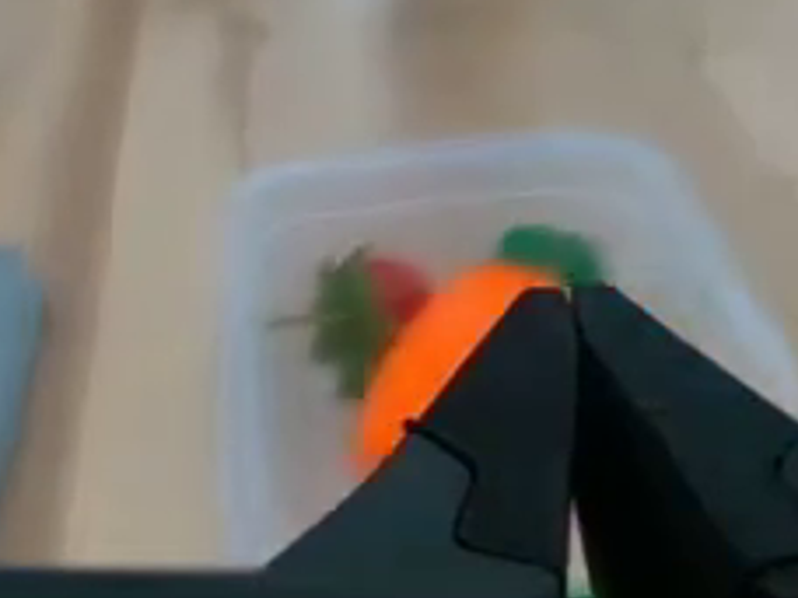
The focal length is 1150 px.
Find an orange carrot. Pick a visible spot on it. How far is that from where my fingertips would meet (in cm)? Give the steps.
Where the fingertips would meet: at (567, 329), depth ≈ 10.9 cm
Orange carrot: at (467, 295), depth ≈ 28.8 cm
Ahead = object depth − fingertip depth = 28.8 − 10.9 = 17.9 cm
Right of the fingertips ≈ -0.8 cm
Down from the fingertips ≈ 2.2 cm
Distance = √(ahead² + right² + down²) = √(17.9² + (-0.8)² + 2.2²) = 18.1 cm
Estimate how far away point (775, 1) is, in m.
0.502
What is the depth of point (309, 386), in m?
0.306
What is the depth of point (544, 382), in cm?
8.2
